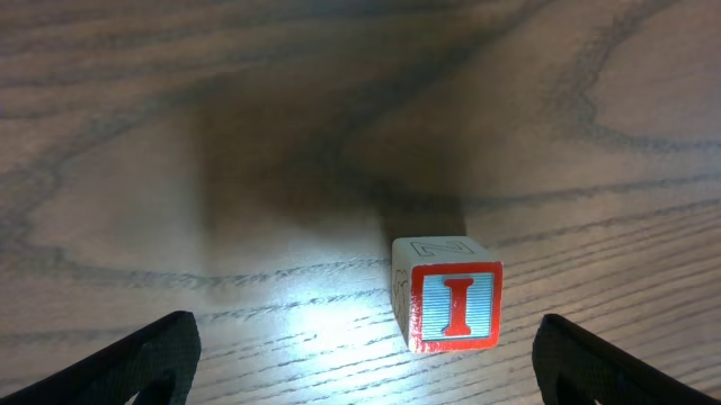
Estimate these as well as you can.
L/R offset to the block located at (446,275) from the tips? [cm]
2.6 cm to the right

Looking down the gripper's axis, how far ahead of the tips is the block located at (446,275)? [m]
0.018 m

